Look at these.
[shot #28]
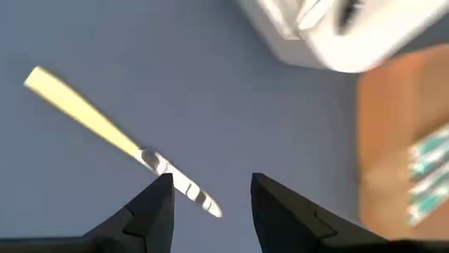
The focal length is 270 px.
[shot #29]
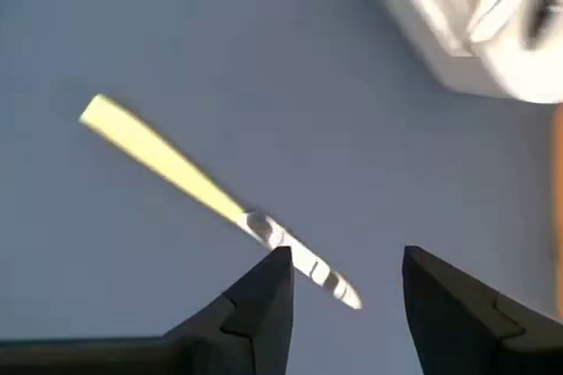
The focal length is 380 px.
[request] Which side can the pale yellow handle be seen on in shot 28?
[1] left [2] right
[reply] 1
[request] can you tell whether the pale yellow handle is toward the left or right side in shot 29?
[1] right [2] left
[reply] 2
